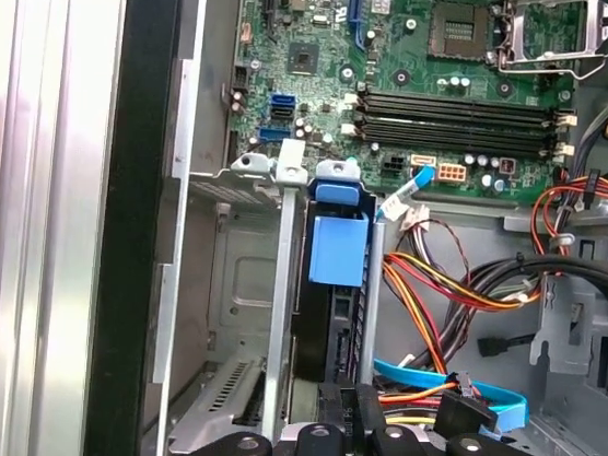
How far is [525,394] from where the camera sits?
31.7cm

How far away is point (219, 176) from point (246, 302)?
17.1 centimetres

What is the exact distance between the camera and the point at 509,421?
5.33 inches

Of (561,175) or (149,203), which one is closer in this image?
(149,203)

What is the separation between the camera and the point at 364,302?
178mm

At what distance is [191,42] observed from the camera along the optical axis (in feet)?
0.538

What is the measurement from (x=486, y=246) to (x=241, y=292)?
0.186 meters

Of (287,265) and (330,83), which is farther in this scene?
(330,83)

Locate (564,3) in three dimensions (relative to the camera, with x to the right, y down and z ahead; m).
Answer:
(0.190, -0.163, 0.308)

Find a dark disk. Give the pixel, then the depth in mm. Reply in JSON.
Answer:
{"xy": [335, 297], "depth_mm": 174}

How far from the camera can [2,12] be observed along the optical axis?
343 millimetres

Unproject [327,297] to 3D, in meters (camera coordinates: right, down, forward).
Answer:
(0.009, 0.028, 0.173)

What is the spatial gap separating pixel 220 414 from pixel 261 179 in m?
0.116

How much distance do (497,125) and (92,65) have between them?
0.308 metres

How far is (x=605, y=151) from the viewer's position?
31.5 centimetres

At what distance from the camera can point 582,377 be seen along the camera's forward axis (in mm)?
264

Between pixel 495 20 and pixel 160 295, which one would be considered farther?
pixel 495 20

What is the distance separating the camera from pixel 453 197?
315mm
